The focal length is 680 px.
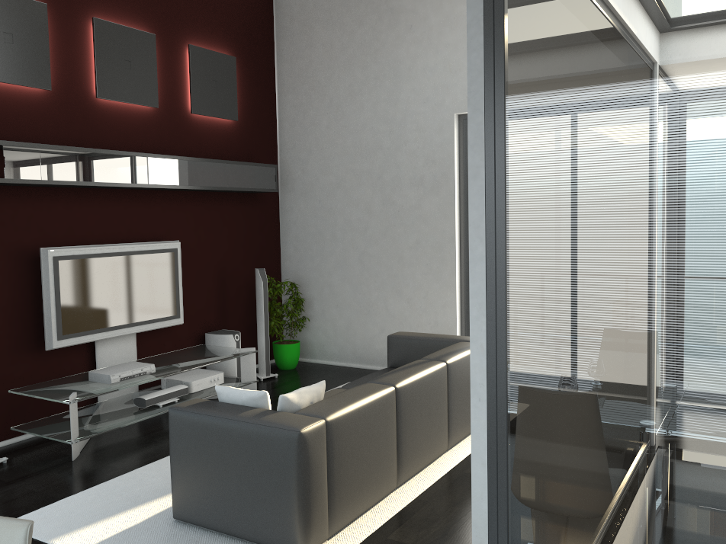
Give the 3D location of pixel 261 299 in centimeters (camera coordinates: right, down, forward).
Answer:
(-106, 28, 706)

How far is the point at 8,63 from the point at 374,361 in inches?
177

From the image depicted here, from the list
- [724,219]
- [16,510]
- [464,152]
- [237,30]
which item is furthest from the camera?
[237,30]

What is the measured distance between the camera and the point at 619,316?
5.76ft

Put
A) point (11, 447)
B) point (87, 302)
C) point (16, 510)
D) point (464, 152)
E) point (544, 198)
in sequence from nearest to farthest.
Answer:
point (544, 198)
point (16, 510)
point (11, 447)
point (87, 302)
point (464, 152)

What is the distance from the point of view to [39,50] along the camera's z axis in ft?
17.3

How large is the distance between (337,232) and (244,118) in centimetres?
162

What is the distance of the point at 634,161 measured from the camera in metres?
1.71

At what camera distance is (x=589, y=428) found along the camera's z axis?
5.97ft

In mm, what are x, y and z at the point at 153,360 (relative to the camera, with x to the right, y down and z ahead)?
(-1901, 800, 6143)

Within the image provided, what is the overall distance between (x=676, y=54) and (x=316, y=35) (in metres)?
6.41

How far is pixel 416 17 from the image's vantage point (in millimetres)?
6903

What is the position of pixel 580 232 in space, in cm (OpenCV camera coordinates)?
(58, -10, 179)

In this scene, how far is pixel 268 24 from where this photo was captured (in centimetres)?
774

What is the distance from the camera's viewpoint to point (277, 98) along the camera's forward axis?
25.9ft

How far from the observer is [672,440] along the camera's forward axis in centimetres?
172

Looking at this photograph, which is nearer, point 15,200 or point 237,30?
point 15,200

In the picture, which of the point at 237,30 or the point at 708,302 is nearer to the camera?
the point at 708,302

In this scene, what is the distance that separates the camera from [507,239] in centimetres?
189

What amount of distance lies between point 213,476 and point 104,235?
10.2 feet

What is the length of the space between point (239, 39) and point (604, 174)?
6355 mm

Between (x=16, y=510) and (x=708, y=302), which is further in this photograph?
(x=16, y=510)

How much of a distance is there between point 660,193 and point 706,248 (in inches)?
6.7
